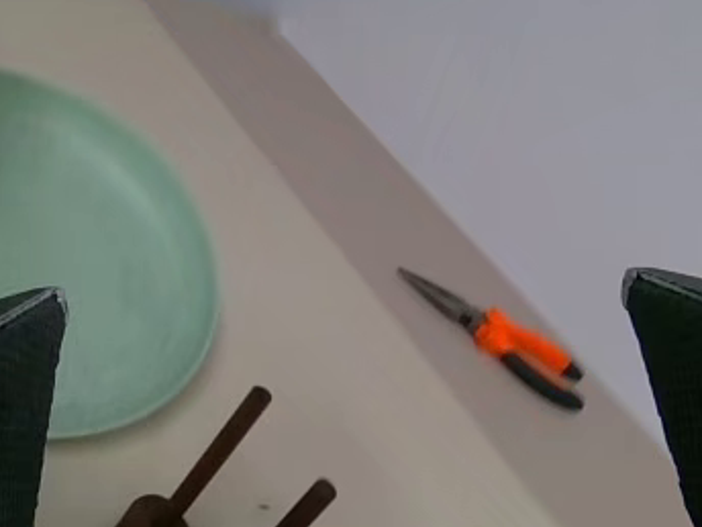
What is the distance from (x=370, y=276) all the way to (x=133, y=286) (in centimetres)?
21.1

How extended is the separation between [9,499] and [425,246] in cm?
60.4

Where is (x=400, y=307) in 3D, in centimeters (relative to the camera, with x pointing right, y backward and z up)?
(3.4, -56.9, -3.0)

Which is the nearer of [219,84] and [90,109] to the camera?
[90,109]

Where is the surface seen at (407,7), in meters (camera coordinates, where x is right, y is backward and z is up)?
(0.052, -0.763, 0.240)

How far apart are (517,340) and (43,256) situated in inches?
14.16

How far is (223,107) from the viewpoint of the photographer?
2.137 feet

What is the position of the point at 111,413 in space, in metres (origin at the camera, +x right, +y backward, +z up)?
(-0.102, -0.334, -0.064)

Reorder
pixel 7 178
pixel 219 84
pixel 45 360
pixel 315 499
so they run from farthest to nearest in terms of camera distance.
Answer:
1. pixel 219 84
2. pixel 7 178
3. pixel 315 499
4. pixel 45 360

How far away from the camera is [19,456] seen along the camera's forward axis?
0.266 ft

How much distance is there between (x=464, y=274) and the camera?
26.36 inches

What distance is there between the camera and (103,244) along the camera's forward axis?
0.414 meters

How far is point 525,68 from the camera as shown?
69.8 centimetres

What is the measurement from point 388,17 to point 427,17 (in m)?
0.043

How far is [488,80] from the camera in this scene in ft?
2.355

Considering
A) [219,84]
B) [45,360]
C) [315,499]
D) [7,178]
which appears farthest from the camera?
[219,84]

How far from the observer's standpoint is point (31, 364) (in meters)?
0.086

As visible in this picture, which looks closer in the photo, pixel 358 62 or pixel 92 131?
pixel 92 131

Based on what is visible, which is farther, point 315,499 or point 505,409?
point 505,409

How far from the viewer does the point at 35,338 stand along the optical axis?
89 millimetres

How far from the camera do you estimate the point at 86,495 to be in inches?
11.92

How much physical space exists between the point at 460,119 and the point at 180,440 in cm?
47.1

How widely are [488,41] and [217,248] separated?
1.182 ft
